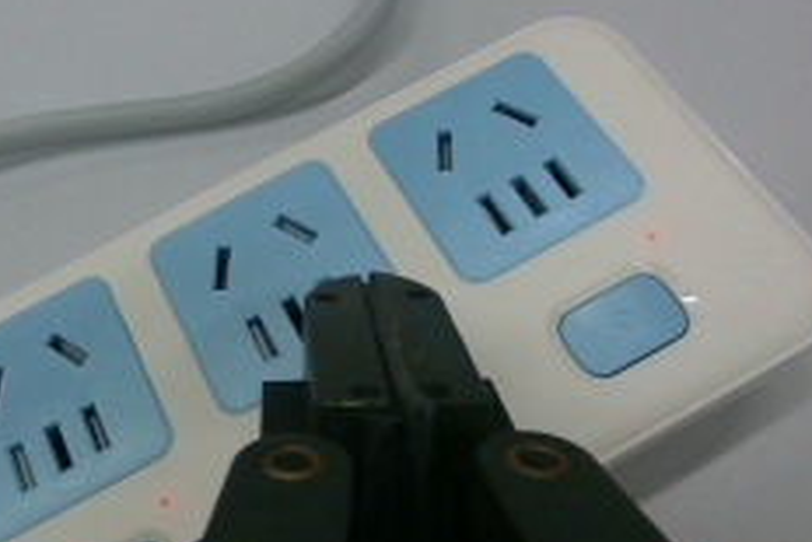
to get centred horizontally in the frame, the power strip needs to go right.
With the camera unmoved, the horizontal direction the blue switch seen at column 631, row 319 must move in to be centred is left.
Looking at the image, the power strip is positioned relative to the blue switch in this vertical direction: down.
